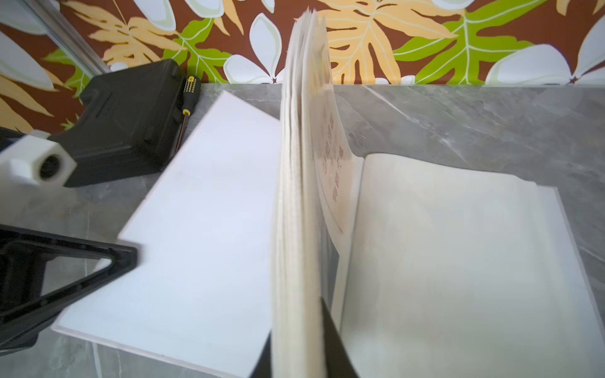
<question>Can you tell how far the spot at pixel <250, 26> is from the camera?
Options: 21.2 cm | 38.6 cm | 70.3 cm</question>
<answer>38.6 cm</answer>
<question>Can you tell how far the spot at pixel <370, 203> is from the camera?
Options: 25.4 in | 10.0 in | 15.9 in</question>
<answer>10.0 in</answer>
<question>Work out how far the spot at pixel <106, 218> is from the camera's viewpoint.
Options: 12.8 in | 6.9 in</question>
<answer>12.8 in</answer>
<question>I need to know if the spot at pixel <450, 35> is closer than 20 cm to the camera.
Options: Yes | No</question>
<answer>No</answer>
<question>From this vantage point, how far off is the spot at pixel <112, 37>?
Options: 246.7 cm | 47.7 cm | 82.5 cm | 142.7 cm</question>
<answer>47.7 cm</answer>
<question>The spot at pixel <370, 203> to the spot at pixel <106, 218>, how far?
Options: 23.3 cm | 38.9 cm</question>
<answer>38.9 cm</answer>
